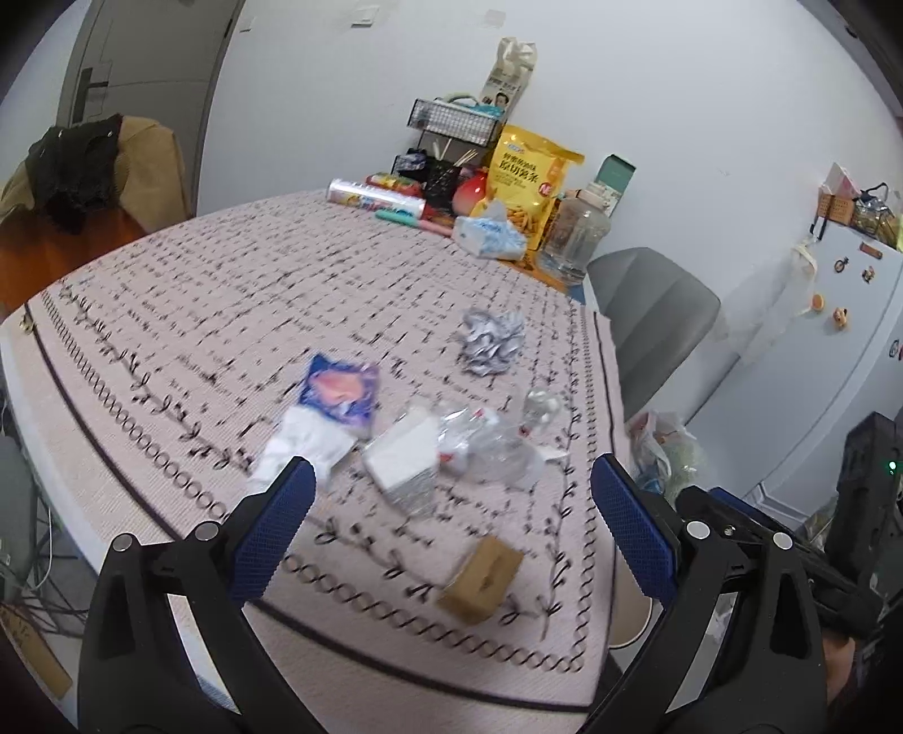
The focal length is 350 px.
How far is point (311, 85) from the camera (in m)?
0.966
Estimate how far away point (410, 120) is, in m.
0.851
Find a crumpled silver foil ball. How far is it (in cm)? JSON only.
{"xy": [491, 339], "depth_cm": 33.4}
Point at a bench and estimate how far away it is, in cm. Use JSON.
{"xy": [170, 317], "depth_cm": 25.0}
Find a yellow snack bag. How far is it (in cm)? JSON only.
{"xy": [525, 175], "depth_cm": 72.6}
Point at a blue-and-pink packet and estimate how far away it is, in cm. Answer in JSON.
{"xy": [342, 390], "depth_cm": 24.0}
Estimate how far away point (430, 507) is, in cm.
20.3
